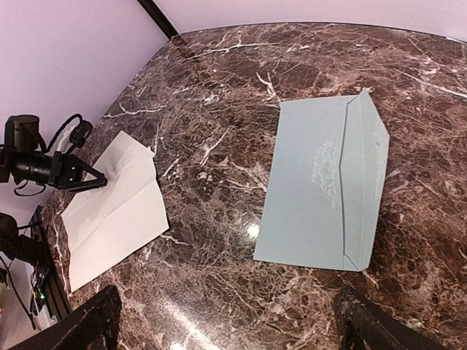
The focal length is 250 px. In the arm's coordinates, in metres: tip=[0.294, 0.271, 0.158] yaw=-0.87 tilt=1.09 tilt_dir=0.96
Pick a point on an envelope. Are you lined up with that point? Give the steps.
Envelope: pixel (319, 218)
Spot straight below the gripper: (298, 309)
Offset right in the image ≈ 0.032 m
Offset up in the image ≈ 0.087 m
Image right, in the arm's axes = (cos(yaw), sin(yaw)) = (cos(-0.87), sin(-0.87)) = (0.645, -0.764)
Image up, in the arm's axes = (-sin(yaw), cos(yaw)) = (0.764, 0.645)
Move = offset right × image right + offset up × image up = 0.032 × (0.645, -0.764) + 0.087 × (0.764, 0.645) = (0.087, 0.032) m
Target = tip + move = (0.294, 0.271) + (0.087, 0.032) = (0.381, 0.303) m
Distance to move = √(0.087² + 0.032²) = 0.093 m
Lined up (within 0.02 m)? 0.093 ≥ 0.02, so no
